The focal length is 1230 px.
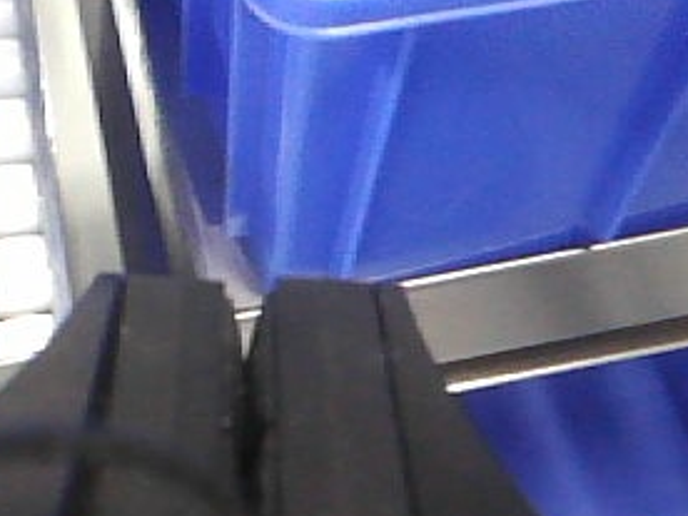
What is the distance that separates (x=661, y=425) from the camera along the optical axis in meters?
0.98

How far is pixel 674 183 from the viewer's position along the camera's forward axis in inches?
17.75

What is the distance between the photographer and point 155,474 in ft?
0.28

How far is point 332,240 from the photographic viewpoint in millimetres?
408

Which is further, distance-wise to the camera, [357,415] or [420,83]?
[420,83]

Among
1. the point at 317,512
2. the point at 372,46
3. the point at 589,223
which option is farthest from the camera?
the point at 589,223

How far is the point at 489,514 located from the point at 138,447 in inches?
0.97

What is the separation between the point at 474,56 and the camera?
1.084ft

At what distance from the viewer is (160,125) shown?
1.586 feet

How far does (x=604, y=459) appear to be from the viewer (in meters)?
0.96

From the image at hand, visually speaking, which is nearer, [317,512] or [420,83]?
[317,512]

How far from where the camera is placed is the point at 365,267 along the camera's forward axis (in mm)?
426

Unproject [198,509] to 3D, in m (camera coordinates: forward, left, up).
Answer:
(0.084, 0.010, -0.017)

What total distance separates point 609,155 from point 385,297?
1.021ft

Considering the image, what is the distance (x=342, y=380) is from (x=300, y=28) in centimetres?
20.2

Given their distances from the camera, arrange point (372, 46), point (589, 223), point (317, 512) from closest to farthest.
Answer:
point (317, 512) → point (372, 46) → point (589, 223)

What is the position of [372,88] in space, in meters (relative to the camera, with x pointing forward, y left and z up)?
(0.338, -0.008, 0.047)

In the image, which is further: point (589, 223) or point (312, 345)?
point (589, 223)

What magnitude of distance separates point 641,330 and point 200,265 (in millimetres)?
162

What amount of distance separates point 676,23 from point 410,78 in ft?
0.26

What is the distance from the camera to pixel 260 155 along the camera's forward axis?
1.220ft

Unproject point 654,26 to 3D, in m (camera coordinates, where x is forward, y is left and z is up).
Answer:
(0.353, -0.087, 0.066)

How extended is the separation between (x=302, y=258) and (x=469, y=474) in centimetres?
31.4
